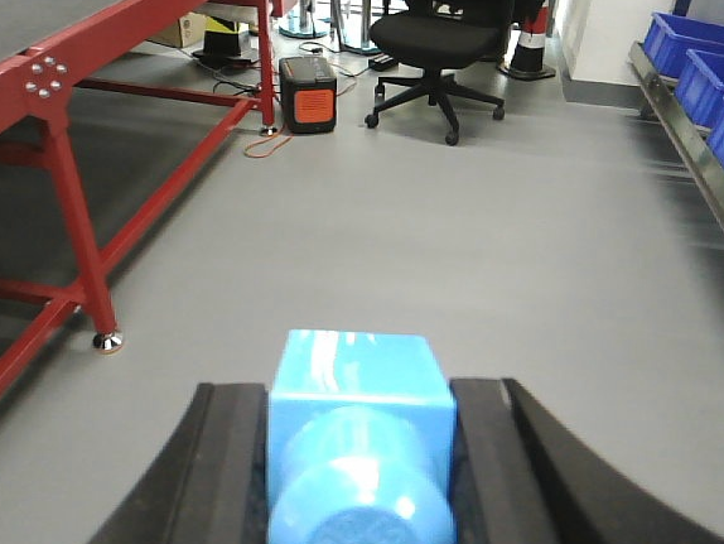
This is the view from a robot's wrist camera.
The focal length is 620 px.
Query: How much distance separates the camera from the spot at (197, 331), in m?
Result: 1.706 m
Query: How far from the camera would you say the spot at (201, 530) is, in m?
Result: 0.080 m
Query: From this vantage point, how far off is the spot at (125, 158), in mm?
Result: 2448 mm
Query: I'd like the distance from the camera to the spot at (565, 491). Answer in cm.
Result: 8.3 cm
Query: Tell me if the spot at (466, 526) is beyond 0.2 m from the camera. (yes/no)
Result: no
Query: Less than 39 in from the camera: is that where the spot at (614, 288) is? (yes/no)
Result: no
